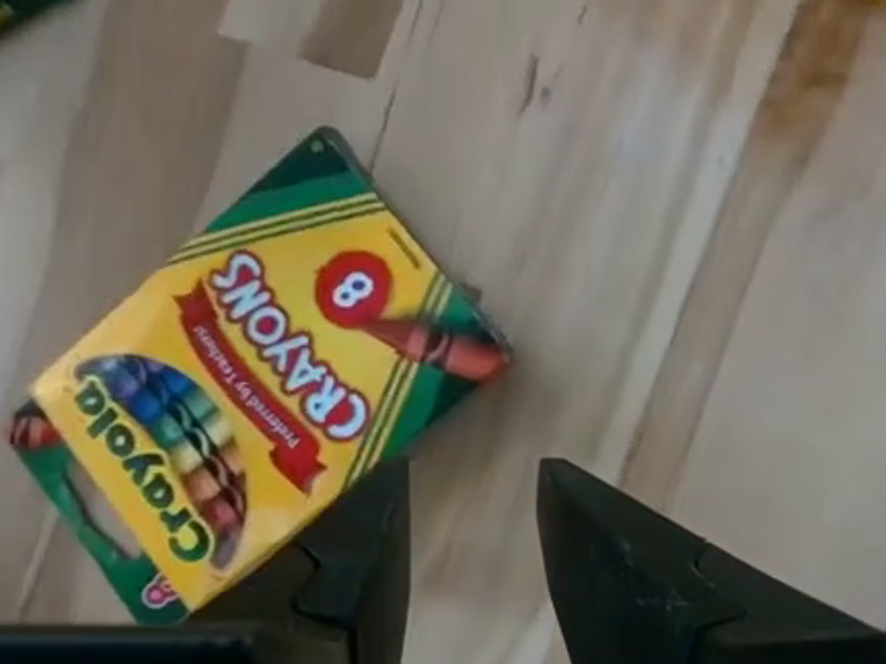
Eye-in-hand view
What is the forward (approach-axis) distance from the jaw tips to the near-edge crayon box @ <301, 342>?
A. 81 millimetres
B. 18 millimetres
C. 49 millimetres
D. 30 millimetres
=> C
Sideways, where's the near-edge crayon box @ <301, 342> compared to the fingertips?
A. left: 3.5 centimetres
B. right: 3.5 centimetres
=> A
